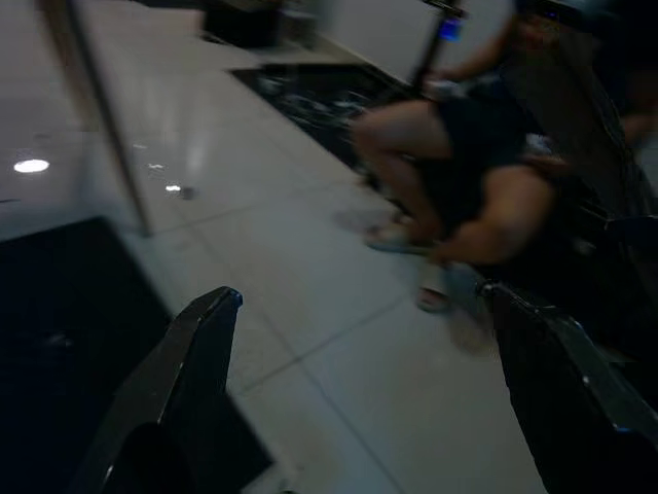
Point [205, 265] is more remote from the camera than point [545, 349] by 1036 mm.
Point [618, 424] is at a depth of 63 mm.
From the look of it, point [186, 371] is 74 mm from the camera.
Taking depth into account, point [618, 424] and point [545, 349] are 20 mm apart.
The depth of point [218, 262] is 1132 mm.
The distance separating point [243, 417] and point [443, 305] is roughly 643 mm.
